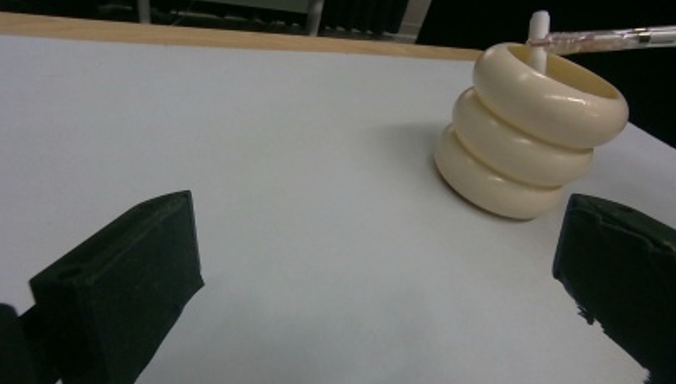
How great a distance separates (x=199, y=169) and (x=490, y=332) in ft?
0.625

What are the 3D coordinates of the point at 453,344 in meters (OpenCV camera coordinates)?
(0.057, 0.075, 0.179)

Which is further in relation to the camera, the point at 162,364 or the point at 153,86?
the point at 153,86

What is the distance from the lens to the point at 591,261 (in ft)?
0.237

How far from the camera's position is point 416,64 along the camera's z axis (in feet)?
1.565

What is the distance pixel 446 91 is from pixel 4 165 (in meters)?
0.403

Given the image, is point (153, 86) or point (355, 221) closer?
point (355, 221)

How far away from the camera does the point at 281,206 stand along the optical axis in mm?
220

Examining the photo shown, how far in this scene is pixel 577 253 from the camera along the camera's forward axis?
0.075 meters

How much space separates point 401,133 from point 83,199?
0.240 meters

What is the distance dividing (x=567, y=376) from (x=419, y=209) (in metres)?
0.123

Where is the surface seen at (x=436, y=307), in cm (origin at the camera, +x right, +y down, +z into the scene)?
(5.2, 6.1, 19.4)

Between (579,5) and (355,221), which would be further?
(579,5)

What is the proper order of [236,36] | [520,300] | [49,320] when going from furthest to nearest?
[236,36]
[520,300]
[49,320]

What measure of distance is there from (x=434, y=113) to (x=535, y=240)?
16.9 centimetres

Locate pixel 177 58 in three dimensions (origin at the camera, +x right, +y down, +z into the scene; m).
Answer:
(-0.142, -0.118, 0.323)

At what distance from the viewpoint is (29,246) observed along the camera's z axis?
0.160m

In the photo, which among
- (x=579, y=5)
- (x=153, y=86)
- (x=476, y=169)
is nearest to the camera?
(x=476, y=169)

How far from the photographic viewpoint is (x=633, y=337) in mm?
68

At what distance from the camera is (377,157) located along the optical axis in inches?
11.34

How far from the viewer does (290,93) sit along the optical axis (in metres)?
0.328

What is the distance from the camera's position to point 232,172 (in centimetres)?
23.1

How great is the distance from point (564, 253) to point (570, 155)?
186mm
